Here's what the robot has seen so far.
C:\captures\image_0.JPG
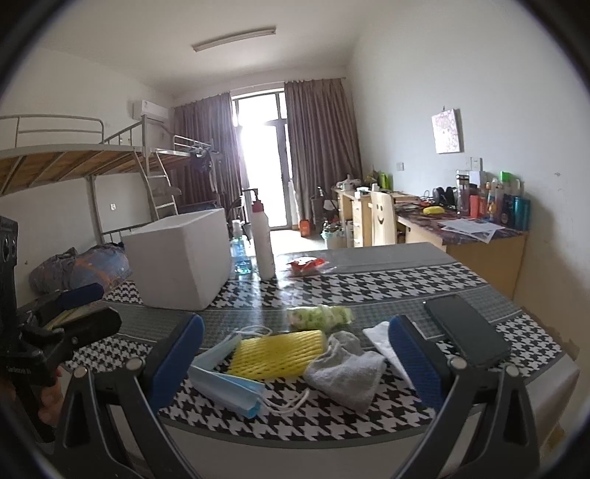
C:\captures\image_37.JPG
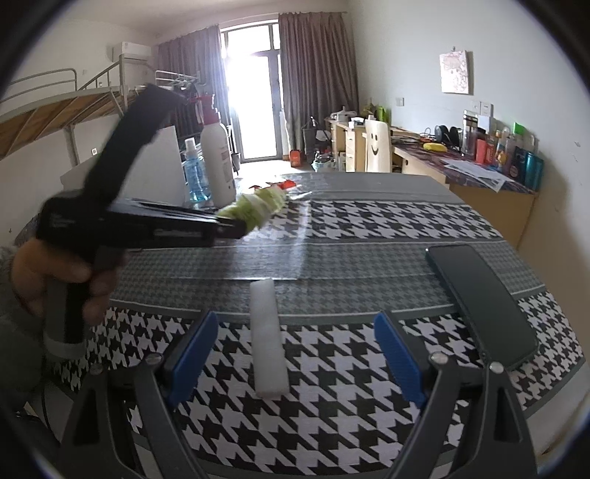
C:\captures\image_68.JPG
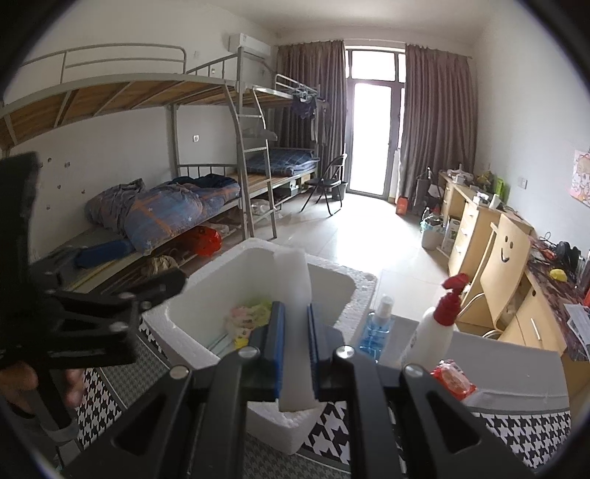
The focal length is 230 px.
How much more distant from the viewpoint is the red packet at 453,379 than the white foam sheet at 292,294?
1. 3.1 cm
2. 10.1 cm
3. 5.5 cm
2
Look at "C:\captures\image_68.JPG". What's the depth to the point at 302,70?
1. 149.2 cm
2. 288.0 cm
2
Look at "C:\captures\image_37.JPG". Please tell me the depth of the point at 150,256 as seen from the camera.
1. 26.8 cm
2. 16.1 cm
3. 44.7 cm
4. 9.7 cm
1
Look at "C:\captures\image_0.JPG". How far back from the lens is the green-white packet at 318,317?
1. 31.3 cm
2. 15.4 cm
1
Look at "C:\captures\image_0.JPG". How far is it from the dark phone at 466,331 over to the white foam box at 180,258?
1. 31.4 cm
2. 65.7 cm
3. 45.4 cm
3
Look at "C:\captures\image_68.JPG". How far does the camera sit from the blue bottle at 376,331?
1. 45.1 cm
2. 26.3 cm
2
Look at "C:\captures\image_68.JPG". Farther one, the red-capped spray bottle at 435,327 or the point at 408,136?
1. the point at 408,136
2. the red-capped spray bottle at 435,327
1
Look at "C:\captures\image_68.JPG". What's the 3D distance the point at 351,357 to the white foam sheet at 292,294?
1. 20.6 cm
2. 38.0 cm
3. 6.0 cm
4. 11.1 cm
3
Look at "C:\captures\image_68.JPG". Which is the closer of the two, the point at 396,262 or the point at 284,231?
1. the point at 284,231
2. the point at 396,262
2
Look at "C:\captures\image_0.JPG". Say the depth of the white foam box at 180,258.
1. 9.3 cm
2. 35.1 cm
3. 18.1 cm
2
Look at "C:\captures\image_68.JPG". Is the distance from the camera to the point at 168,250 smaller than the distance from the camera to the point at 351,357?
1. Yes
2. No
2
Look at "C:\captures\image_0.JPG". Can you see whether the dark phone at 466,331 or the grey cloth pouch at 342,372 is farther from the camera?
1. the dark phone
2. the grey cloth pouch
1
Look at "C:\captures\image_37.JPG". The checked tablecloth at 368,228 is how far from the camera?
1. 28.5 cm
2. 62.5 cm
1
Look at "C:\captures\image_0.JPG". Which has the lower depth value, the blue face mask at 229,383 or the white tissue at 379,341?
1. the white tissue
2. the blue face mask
2
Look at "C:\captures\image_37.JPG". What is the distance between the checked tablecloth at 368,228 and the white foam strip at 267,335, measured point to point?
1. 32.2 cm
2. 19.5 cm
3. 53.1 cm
2
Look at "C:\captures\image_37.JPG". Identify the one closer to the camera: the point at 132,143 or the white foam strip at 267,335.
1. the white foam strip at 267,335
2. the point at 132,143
2
